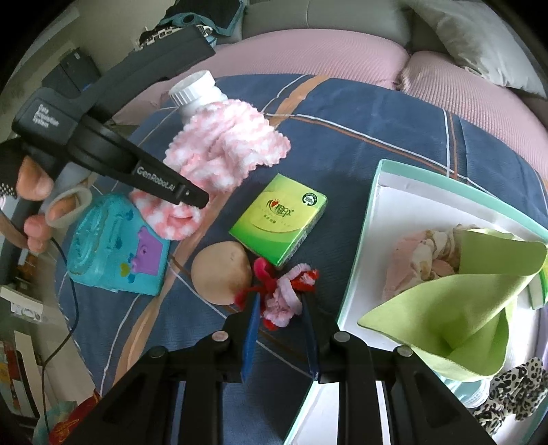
I want the one farther from the camera, the turquoise plastic toy at column 116, row 246 or the spot at pixel column 397, row 87.
Answer:
spot at pixel column 397, row 87
Along the viewing direction, how far away is the spot at pixel column 295, row 350? In mm, please.
Answer:
124
Less than 500mm between the lens and the spot at pixel column 324, row 135? True or false?
Answer:
True
Which is closer to the camera if you compare the spot at pixel column 238, row 83 and the spot at pixel column 124, row 170?
Answer:
spot at pixel column 124, row 170
For this image, determine the depth of the spot at pixel column 410, row 104. In mm, please.
Answer:
214
What distance is the spot at pixel column 293, row 384 from the camera at? In mm, please.
Answer:
111
Measure the straight-line distance from the spot at pixel column 124, row 170 to the turquoise plastic toy at column 116, row 246. In mm, please.
Answer:
84
